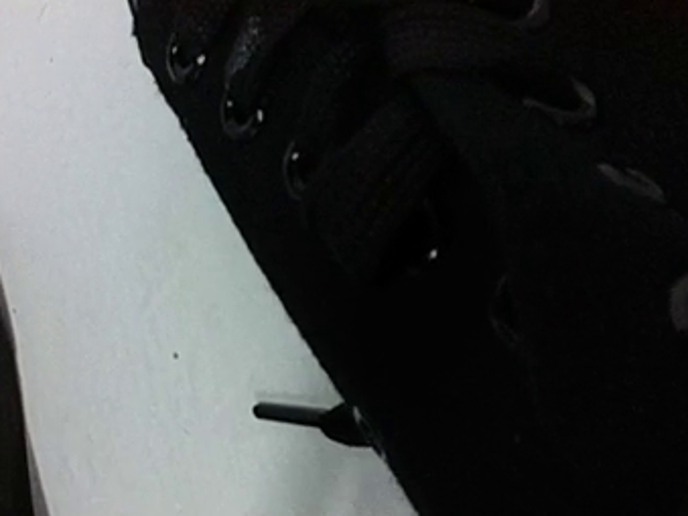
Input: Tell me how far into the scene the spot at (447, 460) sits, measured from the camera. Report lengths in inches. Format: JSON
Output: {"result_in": 2.7}
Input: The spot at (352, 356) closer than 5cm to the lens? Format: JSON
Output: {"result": false}
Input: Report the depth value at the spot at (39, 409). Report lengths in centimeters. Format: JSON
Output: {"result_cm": 19.5}
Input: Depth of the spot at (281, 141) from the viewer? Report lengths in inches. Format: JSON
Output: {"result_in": 3.5}
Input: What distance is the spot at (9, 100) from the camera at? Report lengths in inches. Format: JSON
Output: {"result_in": 8.8}
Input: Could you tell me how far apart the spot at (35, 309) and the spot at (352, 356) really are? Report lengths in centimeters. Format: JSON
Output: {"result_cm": 15.3}
